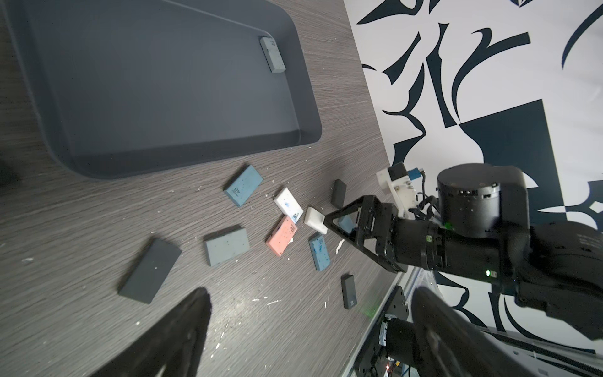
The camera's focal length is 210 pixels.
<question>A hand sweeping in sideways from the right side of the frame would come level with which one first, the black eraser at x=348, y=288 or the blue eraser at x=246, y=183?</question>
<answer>The black eraser.</answer>
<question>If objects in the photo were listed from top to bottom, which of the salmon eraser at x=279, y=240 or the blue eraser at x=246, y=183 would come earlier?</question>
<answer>The blue eraser.</answer>
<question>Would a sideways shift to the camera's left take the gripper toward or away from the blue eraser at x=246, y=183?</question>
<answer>Toward.</answer>
